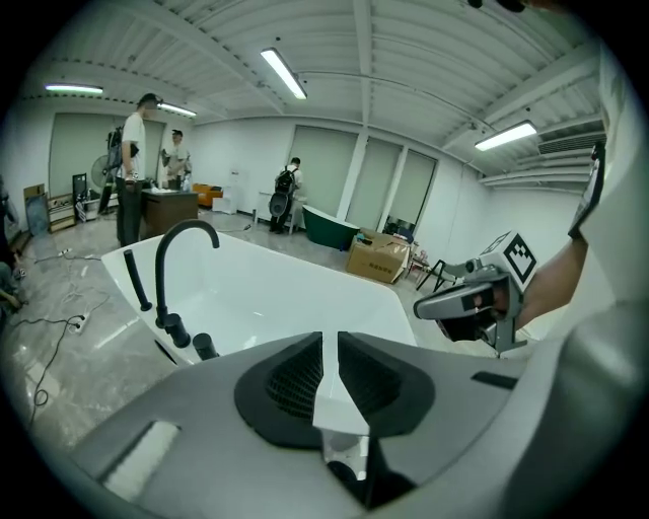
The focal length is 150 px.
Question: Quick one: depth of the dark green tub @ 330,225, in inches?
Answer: 117.5 inches

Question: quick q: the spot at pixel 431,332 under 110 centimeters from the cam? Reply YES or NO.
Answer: NO

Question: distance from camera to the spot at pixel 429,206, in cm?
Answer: 293.1 centimeters

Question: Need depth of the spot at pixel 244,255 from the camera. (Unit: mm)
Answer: 930 millimeters

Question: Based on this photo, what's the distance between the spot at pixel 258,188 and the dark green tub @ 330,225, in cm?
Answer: 227.7 centimeters

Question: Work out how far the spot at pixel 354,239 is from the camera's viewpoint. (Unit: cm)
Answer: 241.7 centimeters

